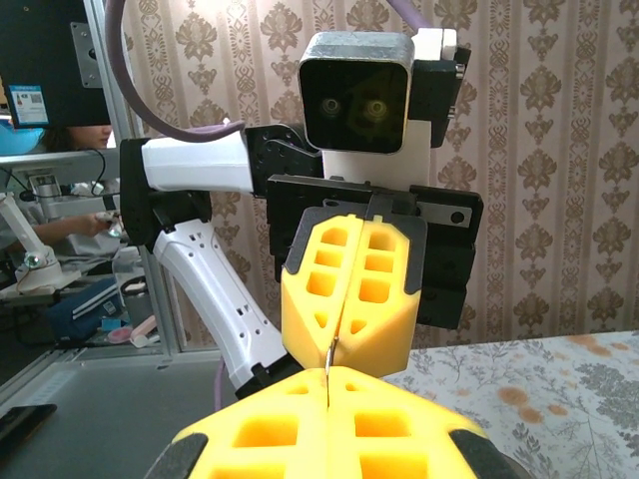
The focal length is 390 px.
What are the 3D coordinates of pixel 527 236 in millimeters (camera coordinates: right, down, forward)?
(380, -6, 717)

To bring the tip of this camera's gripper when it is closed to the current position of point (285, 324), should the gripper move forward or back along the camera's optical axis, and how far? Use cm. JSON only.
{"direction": "forward", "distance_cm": 5.2}

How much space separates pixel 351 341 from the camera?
0.121 meters

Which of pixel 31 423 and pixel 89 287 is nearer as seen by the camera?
pixel 31 423

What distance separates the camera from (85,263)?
1295 millimetres

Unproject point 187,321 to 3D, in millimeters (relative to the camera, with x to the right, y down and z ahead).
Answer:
(-266, 162, 764)

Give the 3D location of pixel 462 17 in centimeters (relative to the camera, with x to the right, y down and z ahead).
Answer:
(22.7, -35.9, 62.5)

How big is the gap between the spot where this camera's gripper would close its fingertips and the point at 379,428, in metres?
0.024

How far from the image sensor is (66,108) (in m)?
0.745

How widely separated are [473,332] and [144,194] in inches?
25.39

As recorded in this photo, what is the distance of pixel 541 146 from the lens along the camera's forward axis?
0.675m

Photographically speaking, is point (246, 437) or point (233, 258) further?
point (233, 258)

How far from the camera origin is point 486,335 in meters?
0.769

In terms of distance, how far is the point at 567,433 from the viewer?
476 mm

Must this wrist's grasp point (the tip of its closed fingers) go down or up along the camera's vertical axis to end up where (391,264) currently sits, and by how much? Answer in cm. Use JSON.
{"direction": "up", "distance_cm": 2.6}

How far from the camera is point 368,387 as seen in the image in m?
0.079

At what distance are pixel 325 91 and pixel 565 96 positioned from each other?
67.2cm

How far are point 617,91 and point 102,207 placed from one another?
3.174 feet

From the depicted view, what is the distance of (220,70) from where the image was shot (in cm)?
65.3

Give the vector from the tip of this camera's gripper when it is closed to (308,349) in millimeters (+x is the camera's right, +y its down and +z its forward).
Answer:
(-6, 1, 35)

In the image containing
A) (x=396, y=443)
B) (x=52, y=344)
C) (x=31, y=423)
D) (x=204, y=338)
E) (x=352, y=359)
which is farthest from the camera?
(x=52, y=344)

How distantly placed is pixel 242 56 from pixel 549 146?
0.550 metres

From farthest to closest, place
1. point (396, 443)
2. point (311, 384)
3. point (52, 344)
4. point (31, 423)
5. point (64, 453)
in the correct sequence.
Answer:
point (52, 344) > point (31, 423) > point (64, 453) > point (311, 384) > point (396, 443)

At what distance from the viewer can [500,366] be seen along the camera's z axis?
619 mm

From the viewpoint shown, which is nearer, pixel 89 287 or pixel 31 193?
pixel 31 193

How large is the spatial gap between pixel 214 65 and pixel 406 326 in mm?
645

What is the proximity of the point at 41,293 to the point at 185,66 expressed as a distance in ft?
2.771
